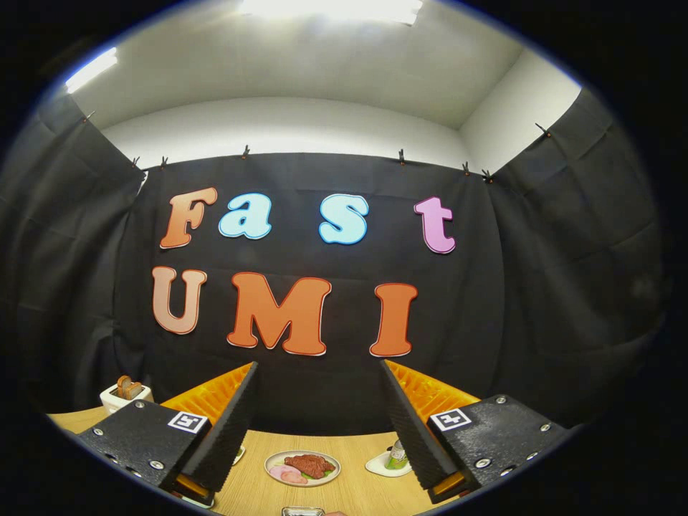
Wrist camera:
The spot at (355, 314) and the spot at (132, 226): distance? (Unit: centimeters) 110.3
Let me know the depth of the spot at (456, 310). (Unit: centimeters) 81.8
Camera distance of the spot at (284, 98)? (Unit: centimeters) 144.2
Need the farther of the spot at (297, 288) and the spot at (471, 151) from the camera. spot at (471, 151)
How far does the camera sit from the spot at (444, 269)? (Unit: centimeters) 85.8
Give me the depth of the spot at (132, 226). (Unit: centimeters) 75.7
